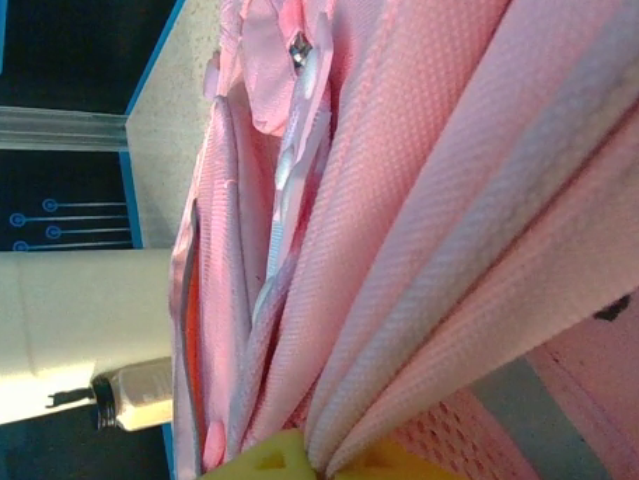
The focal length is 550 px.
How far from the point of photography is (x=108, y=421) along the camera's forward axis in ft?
1.484

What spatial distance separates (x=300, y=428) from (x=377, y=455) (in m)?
0.014

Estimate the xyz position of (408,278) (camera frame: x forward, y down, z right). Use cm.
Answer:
(6.8, 0.5, 1.1)

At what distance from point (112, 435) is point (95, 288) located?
26.4cm

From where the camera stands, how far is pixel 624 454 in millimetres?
134

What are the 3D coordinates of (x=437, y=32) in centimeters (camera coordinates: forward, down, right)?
(7.0, -2.6, 1.5)

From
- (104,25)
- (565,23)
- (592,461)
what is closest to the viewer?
(565,23)

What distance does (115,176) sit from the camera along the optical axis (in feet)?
2.475

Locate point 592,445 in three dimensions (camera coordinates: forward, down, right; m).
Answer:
(0.137, 0.052, 0.069)

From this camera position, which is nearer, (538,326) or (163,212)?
(538,326)

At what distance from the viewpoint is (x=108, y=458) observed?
64.9cm

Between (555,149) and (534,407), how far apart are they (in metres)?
0.106

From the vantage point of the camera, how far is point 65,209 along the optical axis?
70.9cm

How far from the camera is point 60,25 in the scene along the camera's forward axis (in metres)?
0.573

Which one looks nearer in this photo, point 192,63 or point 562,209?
point 562,209

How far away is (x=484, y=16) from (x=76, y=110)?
0.753 meters

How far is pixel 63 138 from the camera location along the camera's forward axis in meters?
0.726

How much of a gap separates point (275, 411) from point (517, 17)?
0.228 feet

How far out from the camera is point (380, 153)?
77 mm

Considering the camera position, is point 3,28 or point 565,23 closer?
point 565,23

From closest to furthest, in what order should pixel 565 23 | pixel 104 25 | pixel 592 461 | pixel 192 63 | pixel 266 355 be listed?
1. pixel 565 23
2. pixel 266 355
3. pixel 592 461
4. pixel 192 63
5. pixel 104 25

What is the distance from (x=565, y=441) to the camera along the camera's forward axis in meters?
0.138

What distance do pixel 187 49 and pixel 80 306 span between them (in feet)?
0.840
